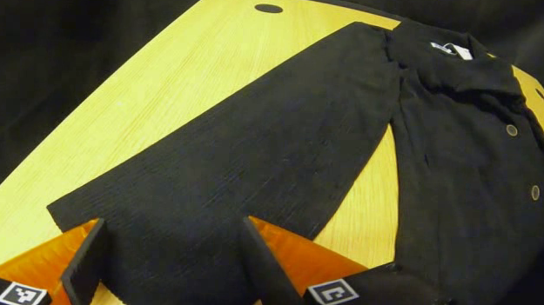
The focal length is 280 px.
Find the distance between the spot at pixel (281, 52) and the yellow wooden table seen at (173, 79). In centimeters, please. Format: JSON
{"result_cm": 14.3}

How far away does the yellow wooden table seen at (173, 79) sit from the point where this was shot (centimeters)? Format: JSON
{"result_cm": 24.1}

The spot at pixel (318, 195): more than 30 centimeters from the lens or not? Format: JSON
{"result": false}

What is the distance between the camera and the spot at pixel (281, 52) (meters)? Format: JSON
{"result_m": 0.315}

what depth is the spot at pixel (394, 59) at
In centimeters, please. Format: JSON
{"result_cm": 33.7}

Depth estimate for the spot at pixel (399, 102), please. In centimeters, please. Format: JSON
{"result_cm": 26.8}

